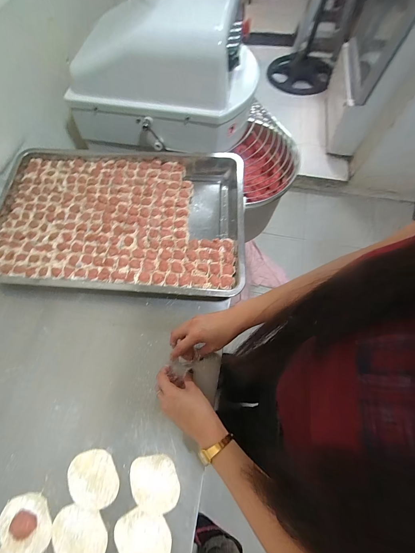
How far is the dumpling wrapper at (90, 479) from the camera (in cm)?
42.4
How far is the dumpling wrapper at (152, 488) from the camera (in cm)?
42.2
